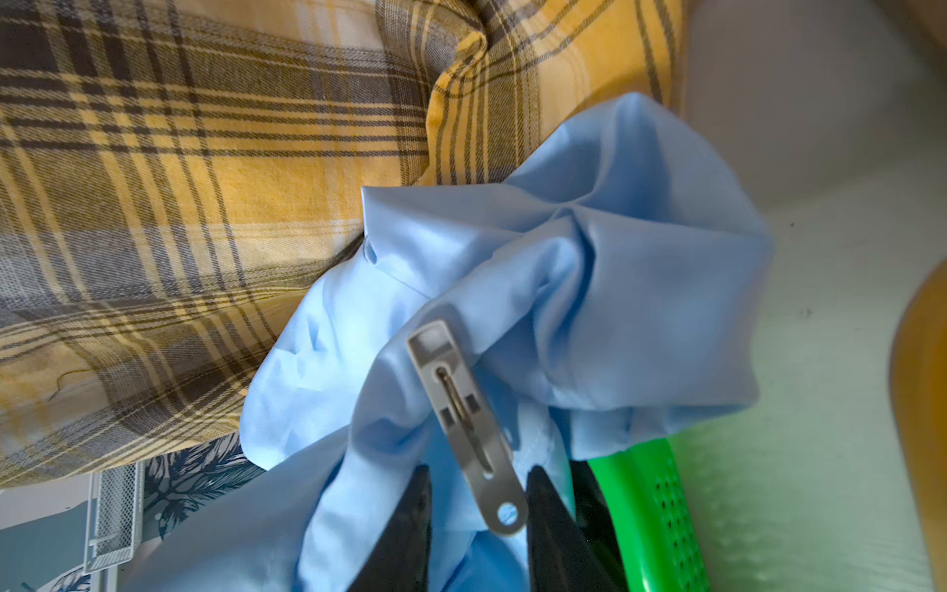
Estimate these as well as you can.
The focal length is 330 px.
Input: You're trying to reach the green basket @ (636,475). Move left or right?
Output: My answer: right.
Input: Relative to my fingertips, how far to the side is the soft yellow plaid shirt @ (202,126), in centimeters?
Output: That's 14 centimeters to the left.
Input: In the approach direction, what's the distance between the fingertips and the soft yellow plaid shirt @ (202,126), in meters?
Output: Looks like 0.11 meters.
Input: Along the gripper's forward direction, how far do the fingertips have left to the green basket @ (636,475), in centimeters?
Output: The green basket @ (636,475) is 1 centimeter ahead.
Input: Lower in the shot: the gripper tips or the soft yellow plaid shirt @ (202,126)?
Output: The gripper tips are lower in the shot.
